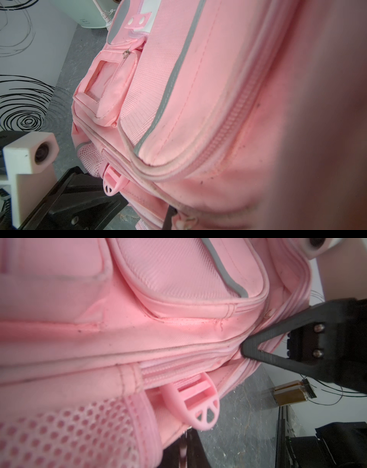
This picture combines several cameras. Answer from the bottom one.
Determine the additional camera distance of the point at (234, 439) over the point at (290, 368). I need it in cm. Tell me briefly.
Looks like 8.8 centimetres.

The point at (259, 421) — depth (cm)? Tell me briefly.
The depth is 29.4 centimetres.

Of the two, the point at (249, 399) and the point at (206, 313), which one is farther back? Tell me briefly.
It would be the point at (249, 399).

In the actual world, the point at (206, 313) is how far from the point at (259, 421) (cm)? Tell me briefly.
Just about 31.1 centimetres.

Tell me the distance from the viewpoint to the point at (105, 312). I need it in cm. Tell me briefly.
I'd say 6.0 centimetres.

Checking: how far is the point at (190, 434) from my camera right now (cm)? Tell me briefly.
Its depth is about 7.6 centimetres.

